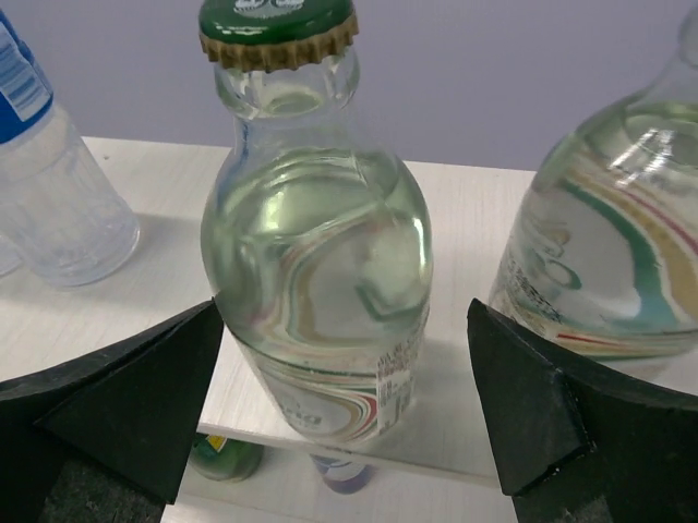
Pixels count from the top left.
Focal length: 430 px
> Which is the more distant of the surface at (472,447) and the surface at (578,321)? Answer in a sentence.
The farther one is the surface at (472,447).
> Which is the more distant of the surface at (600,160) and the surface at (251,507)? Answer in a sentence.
The farther one is the surface at (251,507).
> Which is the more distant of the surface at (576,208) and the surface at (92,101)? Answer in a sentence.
The farther one is the surface at (92,101).
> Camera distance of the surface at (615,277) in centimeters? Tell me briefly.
Looks like 11.0 cm.
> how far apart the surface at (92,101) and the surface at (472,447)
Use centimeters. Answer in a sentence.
That's roughly 52.3 cm.
